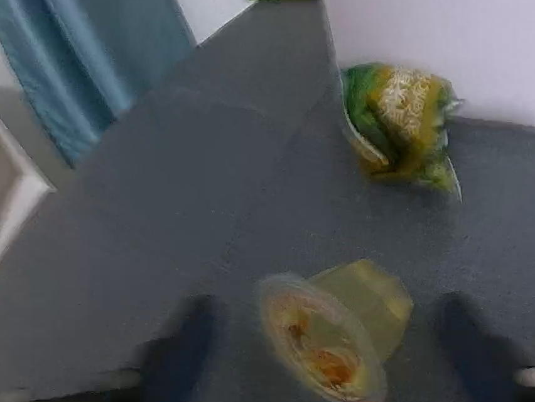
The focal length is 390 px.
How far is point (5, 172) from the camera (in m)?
0.711
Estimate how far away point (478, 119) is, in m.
0.175
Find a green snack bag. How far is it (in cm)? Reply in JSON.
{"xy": [395, 108], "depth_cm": 14.0}
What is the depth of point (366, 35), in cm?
16.1
